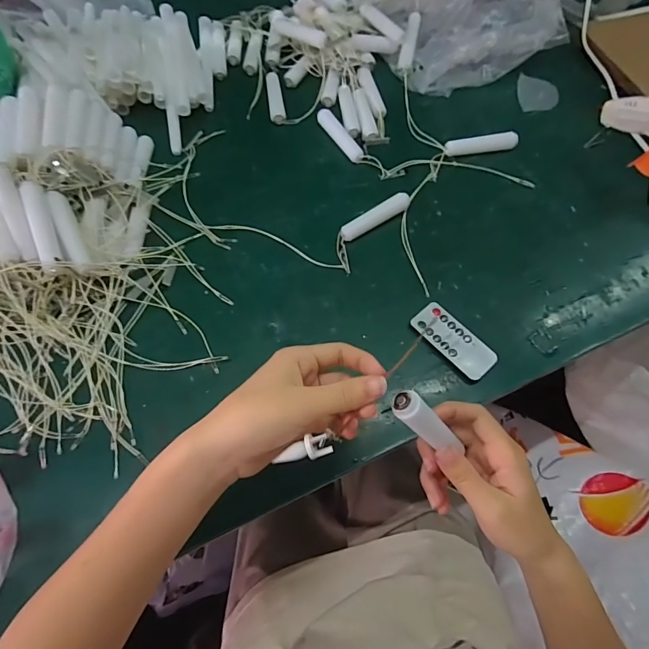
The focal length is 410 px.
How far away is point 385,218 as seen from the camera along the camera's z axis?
464mm

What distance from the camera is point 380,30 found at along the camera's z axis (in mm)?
594

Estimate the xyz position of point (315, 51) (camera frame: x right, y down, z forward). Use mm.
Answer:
(-13, -382, 575)

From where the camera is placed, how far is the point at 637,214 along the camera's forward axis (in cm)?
49.6

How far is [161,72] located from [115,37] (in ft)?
0.241

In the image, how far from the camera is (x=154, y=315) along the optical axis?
0.415 metres

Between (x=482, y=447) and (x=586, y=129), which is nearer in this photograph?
(x=482, y=447)

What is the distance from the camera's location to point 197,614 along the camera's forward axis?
86.4cm

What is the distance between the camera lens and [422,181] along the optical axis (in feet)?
1.633

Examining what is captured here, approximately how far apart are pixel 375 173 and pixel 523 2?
34.3cm

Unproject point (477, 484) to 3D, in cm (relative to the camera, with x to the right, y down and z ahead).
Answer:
(10.5, 11.0, 28.3)

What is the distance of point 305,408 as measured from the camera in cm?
24.8

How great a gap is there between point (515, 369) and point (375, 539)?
1.067 ft

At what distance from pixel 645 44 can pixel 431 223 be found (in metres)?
0.558

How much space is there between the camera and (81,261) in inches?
15.68

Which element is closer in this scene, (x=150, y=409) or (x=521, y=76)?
(x=150, y=409)

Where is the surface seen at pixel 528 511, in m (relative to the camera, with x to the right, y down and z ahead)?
(0.139, 0.127, 0.280)

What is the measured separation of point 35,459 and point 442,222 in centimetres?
46.7

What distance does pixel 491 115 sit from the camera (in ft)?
1.864

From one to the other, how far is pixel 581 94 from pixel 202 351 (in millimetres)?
617

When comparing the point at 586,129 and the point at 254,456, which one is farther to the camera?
the point at 586,129

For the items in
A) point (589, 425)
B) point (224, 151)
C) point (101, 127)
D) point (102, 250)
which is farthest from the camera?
point (589, 425)

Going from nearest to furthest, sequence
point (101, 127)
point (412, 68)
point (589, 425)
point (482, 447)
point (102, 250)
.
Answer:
point (482, 447)
point (102, 250)
point (101, 127)
point (412, 68)
point (589, 425)
